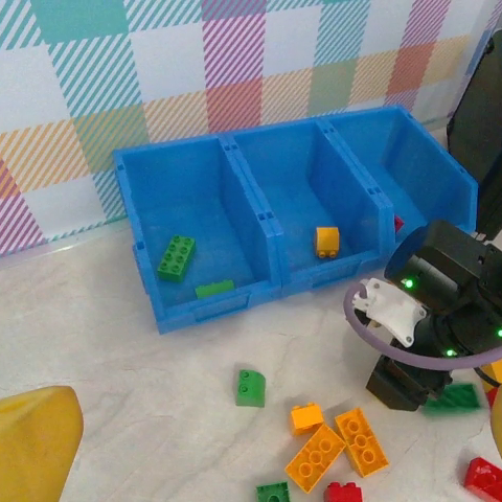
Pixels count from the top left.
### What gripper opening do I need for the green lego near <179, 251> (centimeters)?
4 cm

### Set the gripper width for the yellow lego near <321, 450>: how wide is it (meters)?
0.03 m

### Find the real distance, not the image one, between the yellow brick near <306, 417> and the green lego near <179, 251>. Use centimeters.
27 cm

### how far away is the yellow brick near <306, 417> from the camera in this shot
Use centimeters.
43 cm

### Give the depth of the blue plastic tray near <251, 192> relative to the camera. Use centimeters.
51 cm

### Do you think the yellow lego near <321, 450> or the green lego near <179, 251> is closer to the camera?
the yellow lego

